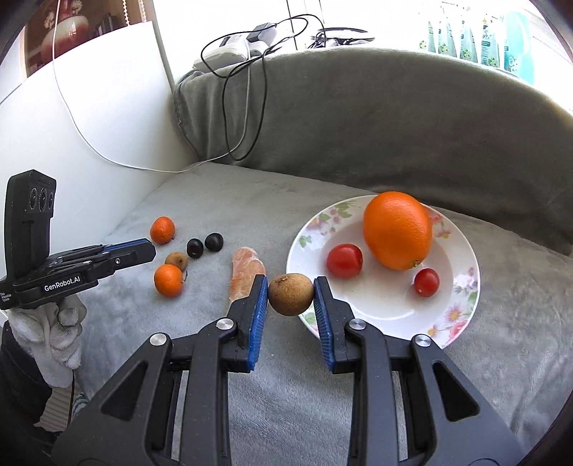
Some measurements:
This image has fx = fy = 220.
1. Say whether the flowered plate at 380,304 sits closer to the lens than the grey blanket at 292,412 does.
nope
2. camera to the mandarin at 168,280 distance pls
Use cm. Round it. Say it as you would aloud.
twenty-one centimetres
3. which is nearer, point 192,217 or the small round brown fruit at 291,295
the small round brown fruit at 291,295
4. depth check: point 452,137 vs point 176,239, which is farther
point 176,239
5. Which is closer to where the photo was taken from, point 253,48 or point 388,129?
point 388,129
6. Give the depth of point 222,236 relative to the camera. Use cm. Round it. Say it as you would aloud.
twenty-eight centimetres
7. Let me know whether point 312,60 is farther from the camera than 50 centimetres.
nope
